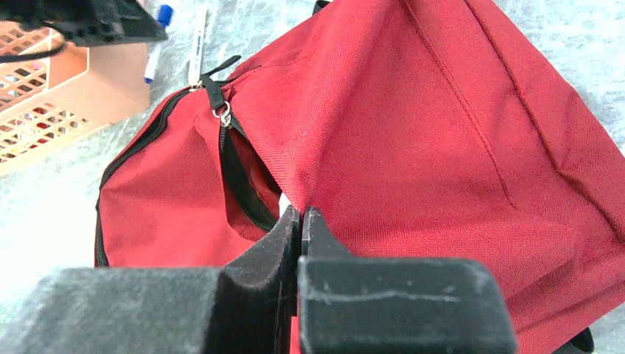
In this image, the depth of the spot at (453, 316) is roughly 30 millimeters.
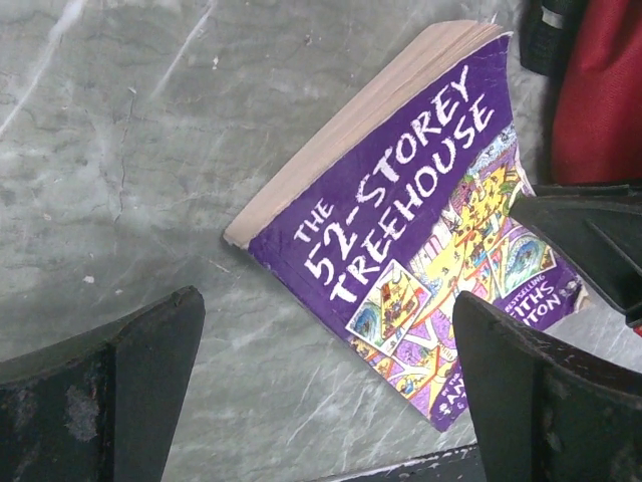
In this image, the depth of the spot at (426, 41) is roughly 183 millimeters.
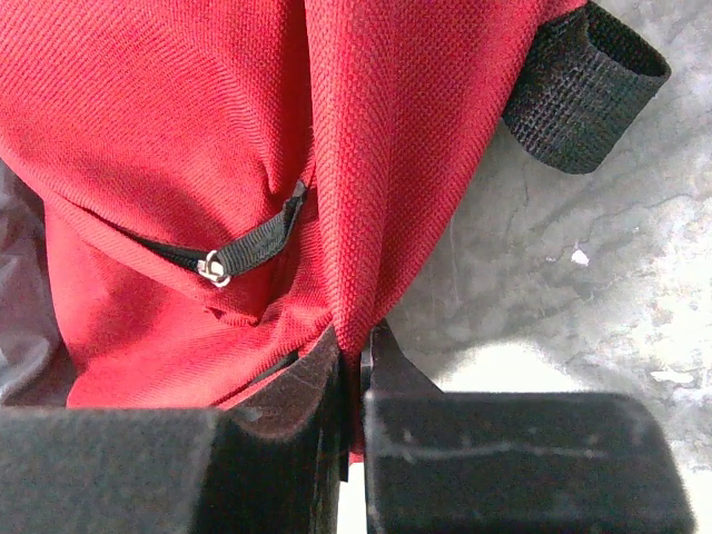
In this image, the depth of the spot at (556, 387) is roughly 134 millimeters.
